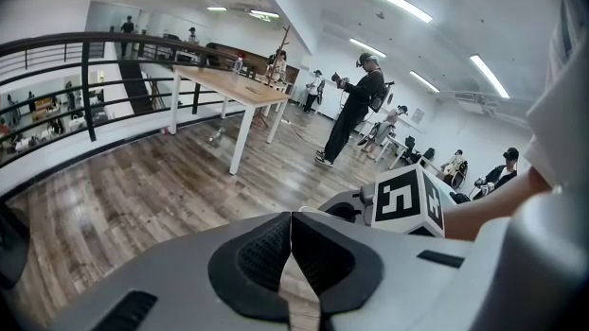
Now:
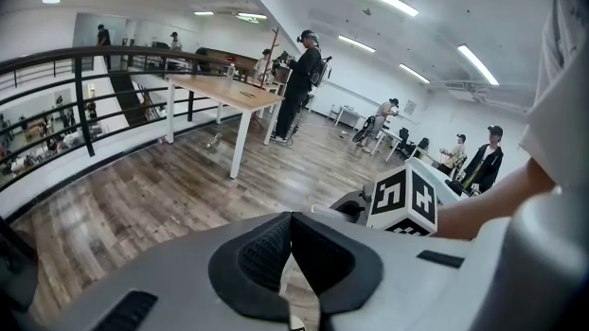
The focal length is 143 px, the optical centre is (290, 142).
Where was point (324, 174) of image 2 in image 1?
[326, 177]
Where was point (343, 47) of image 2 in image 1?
[354, 51]
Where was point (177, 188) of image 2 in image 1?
[174, 180]
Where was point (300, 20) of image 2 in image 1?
[312, 21]
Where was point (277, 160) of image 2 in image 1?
[279, 159]
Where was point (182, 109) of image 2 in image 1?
[187, 101]
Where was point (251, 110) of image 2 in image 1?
[255, 105]
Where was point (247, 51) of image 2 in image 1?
[257, 49]
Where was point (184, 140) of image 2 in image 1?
[186, 132]
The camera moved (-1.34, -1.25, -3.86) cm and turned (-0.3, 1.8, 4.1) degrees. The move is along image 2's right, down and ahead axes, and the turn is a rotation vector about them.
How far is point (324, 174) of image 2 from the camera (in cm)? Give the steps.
Match in image 1: (326, 177)
Lens distortion: small
Without the rotation = (326, 177) rotated by (0.3, -1.8, -4.1) degrees = (324, 173)
Disparity in y = 173 - 174 = -1 px, too small to triangulate
Depth ~ 199.3 cm
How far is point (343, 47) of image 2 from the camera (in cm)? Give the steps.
Match in image 1: (354, 51)
Lens distortion: too large to triangulate
Depth ~ 475.0 cm
